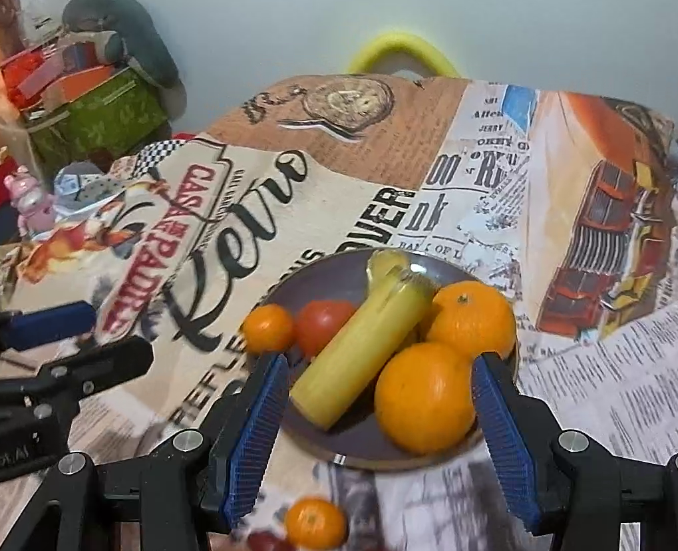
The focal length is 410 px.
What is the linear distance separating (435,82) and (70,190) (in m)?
0.672

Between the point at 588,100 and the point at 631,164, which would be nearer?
the point at 631,164

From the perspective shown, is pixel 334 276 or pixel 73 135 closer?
pixel 334 276

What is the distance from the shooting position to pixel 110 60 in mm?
1231

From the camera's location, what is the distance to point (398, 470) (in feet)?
0.760

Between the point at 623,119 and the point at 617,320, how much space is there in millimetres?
325

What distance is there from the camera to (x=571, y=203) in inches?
14.09

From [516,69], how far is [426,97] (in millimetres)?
781

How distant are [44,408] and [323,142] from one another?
1.485ft

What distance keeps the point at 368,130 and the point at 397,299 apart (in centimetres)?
34.5

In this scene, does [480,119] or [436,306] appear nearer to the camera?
[436,306]

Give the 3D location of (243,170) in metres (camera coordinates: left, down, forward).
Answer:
(0.121, -0.130, 0.497)

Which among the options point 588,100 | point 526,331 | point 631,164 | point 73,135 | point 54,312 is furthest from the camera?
point 73,135

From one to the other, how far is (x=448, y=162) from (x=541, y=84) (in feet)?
3.069

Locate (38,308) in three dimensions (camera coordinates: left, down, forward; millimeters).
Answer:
(333, 39, 364)

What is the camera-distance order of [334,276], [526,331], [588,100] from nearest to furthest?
1. [526,331]
2. [334,276]
3. [588,100]

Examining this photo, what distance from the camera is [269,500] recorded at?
0.228m

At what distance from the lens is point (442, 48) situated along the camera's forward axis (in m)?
1.117

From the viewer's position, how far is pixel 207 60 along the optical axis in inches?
53.67

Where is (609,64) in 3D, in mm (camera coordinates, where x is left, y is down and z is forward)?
(-826, -657, 947)

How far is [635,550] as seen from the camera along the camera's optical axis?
15.5 cm

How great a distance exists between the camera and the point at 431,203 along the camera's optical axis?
0.420 meters

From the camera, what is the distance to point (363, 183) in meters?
0.465
